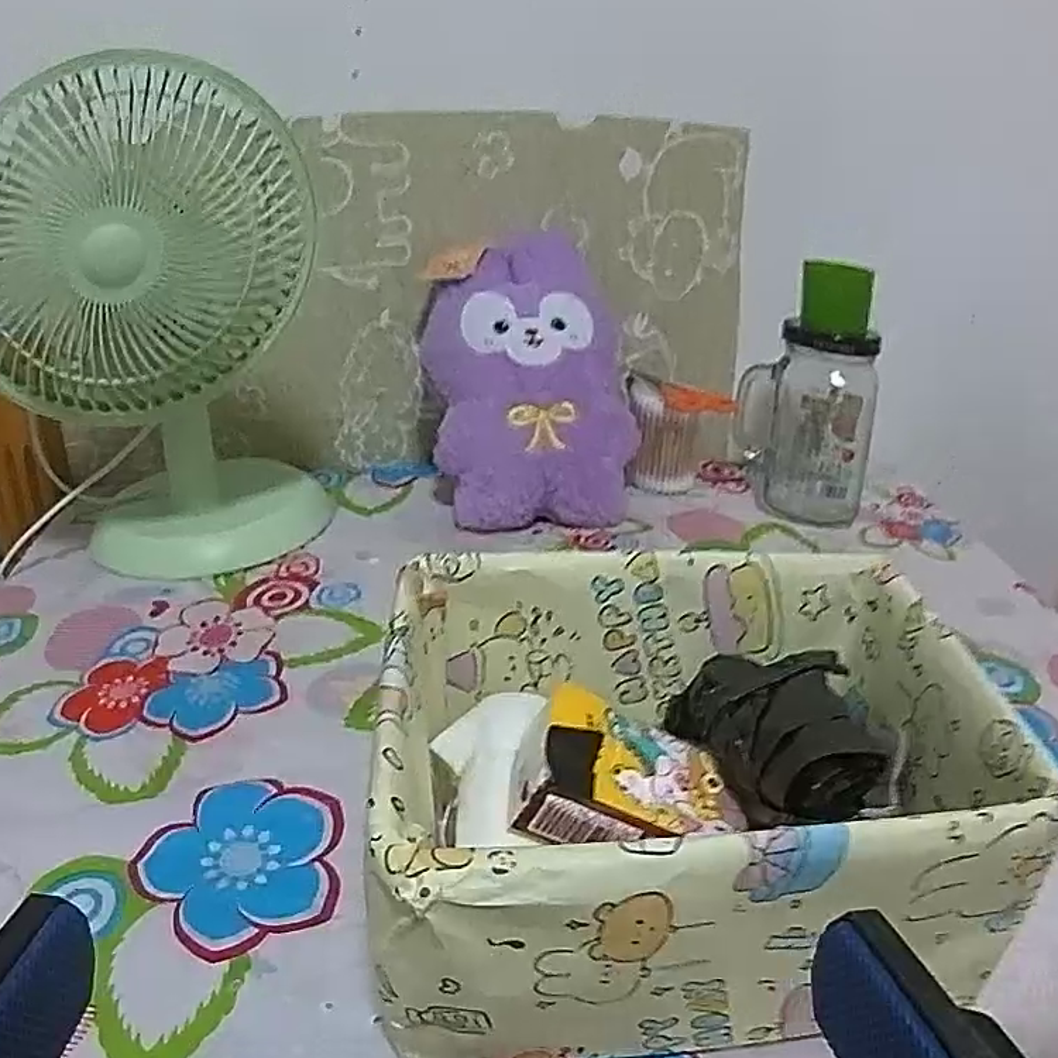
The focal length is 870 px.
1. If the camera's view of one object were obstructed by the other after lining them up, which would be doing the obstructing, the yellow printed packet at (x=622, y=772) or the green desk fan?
the yellow printed packet
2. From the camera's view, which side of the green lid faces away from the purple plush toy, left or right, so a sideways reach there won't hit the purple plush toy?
right
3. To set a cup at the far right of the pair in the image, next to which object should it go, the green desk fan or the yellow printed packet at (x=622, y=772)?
the yellow printed packet
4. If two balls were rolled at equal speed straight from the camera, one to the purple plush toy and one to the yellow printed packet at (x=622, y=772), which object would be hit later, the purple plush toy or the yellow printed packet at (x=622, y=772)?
the purple plush toy
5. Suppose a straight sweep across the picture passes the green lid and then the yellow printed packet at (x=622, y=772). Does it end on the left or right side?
left
